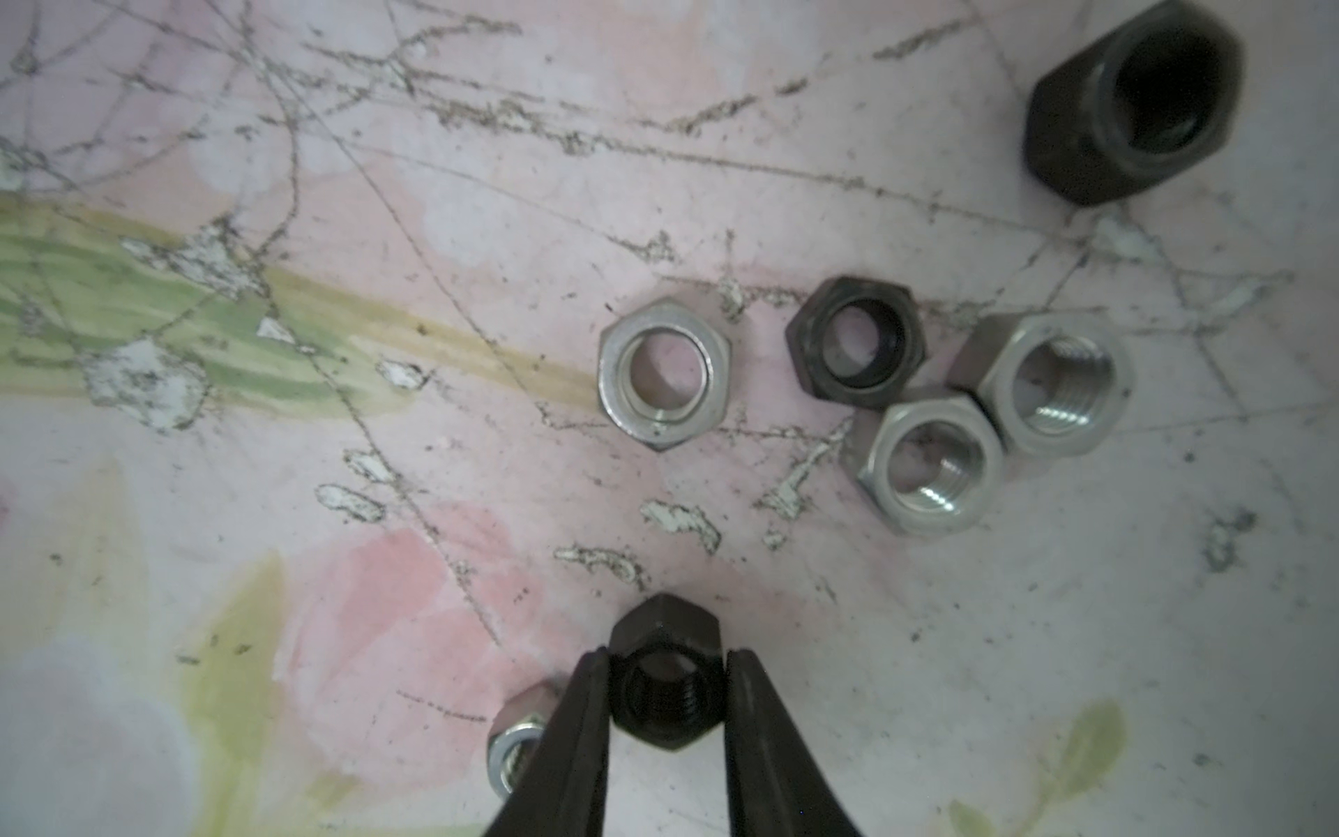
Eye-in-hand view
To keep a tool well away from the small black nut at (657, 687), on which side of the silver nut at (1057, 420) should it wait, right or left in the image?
Right
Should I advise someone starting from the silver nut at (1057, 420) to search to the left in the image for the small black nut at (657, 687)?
Yes
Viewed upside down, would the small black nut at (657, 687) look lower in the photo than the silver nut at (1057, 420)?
No
